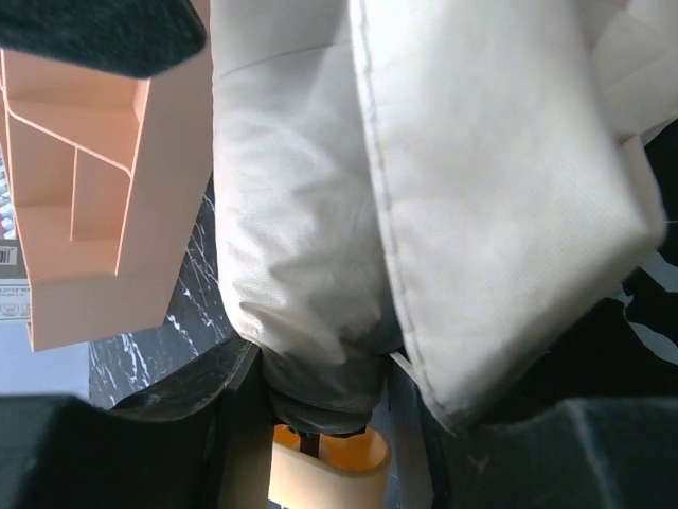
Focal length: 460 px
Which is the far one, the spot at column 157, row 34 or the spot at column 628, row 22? spot at column 628, row 22
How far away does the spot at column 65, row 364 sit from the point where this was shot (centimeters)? 67.0
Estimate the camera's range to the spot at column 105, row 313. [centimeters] 31.6
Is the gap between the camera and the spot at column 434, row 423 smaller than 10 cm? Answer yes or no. yes
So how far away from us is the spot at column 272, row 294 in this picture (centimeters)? 10.2
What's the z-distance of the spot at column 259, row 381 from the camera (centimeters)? 10.0
